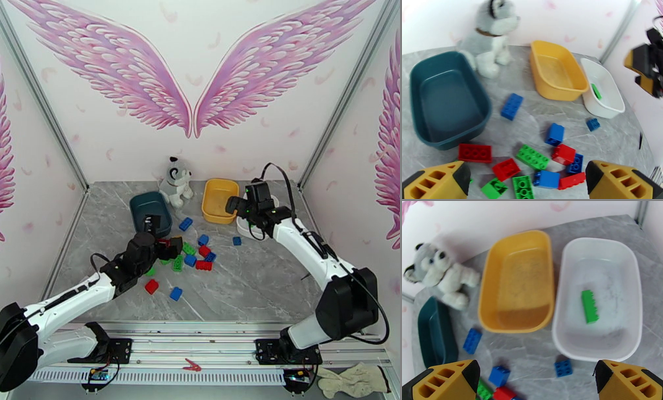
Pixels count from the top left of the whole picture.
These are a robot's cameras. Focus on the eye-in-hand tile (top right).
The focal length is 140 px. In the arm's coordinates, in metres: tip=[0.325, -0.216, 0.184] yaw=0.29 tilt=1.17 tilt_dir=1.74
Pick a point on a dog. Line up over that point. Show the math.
Dog: at (490, 36)
Where the gripper would land: (503, 184)
Offset right in the image: about -0.083 m
Offset up in the image: about 0.295 m
Image right, in the arm's axes = (cos(yaw), sin(yaw)) = (cos(0.29), sin(0.29)) = (0.958, 0.286)
Image up, in the arm's axes = (-sin(yaw), cos(yaw)) = (-0.286, 0.958)
Move = offset right * image right + offset up * image up = -0.083 * (0.958, 0.286) + 0.295 * (-0.286, 0.958) = (-0.164, 0.259) m
New position = tip + move = (0.325, -0.216) + (-0.164, 0.259) = (0.161, 0.043) m
Length of the move = sqrt((-0.164)^2 + 0.259^2) = 0.307 m
Lined up before moving (within 0.02 m)? 0.307 >= 0.02, so no
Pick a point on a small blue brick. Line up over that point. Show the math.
Small blue brick: at (592, 124)
Where the gripper would land: (503, 184)
Offset right in the image: about 0.236 m
Offset up in the image: about 0.156 m
Image right, in the arm's axes = (cos(yaw), sin(yaw)) = (cos(0.29), sin(0.29)) = (0.958, 0.286)
Image up, in the arm's axes = (-sin(yaw), cos(yaw)) = (-0.286, 0.958)
Move = offset right * image right + offset up * image up = 0.236 * (0.958, 0.286) + 0.156 * (-0.286, 0.958) = (0.181, 0.217) m
New position = tip + move = (0.325, -0.216) + (0.181, 0.217) = (0.506, 0.001) m
Length of the move = sqrt(0.181^2 + 0.217^2) = 0.283 m
Lined up before moving (within 0.02 m)? 0.283 >= 0.02, so no
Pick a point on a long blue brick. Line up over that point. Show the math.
Long blue brick: at (511, 106)
Where the gripper would land: (503, 184)
Offset right in the image: about 0.004 m
Offset up in the image: about 0.173 m
Image right, in the arm's axes = (cos(yaw), sin(yaw)) = (cos(0.29), sin(0.29)) = (0.958, 0.286)
Image up, in the arm's axes = (-sin(yaw), cos(yaw)) = (-0.286, 0.958)
Move = offset right * image right + offset up * image up = 0.004 * (0.958, 0.286) + 0.173 * (-0.286, 0.958) = (-0.046, 0.167) m
New position = tip + move = (0.325, -0.216) + (-0.046, 0.167) = (0.279, -0.049) m
Length of the move = sqrt((-0.046)^2 + 0.167^2) = 0.173 m
Lined up before moving (within 0.02 m)? 0.173 >= 0.02, so no
